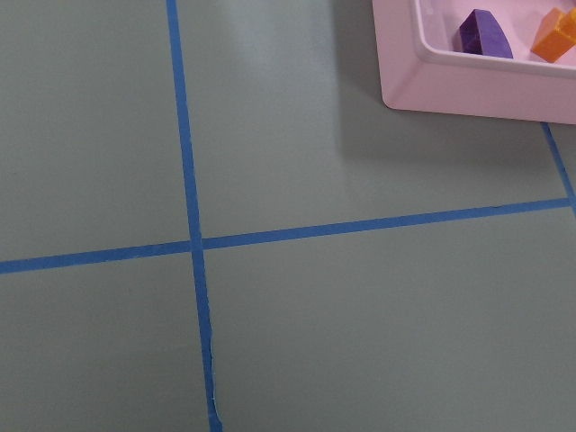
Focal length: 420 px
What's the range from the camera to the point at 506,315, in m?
0.400 metres

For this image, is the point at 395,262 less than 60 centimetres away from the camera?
Yes

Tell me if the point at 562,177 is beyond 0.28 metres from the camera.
Yes

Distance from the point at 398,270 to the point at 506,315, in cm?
11.4 centimetres

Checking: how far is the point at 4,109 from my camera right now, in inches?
14.5 inches

